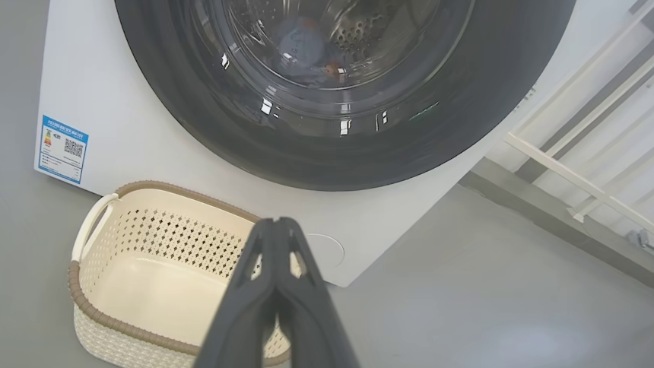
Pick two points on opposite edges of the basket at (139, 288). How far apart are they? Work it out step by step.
Actual span ≈ 22.6 cm
Endpoints: (107, 361), (184, 189)
Span in pixels = √((184 - 107)² + (361 - 189)²) = 188 px
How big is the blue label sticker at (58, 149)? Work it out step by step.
Actual span ≈ 7.0 cm
Endpoints: (39, 146), (85, 154)
Span in pixels = √((85 - 39)² + (154 - 146)²) = 47 px
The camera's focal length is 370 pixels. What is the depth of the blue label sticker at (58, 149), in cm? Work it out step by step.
Distance from the camera = focal length · actual span / span in pixels = 370 · 7.0 / 47 = 55.1 cm
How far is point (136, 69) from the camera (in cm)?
45.6
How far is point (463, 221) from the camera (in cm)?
115.8
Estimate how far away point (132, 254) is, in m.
0.552
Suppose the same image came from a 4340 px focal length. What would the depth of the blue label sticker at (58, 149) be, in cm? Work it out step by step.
Distance from the camera = focal length · actual span / span in pixels = 4340 · 7.0 / 47 = 646.4 cm
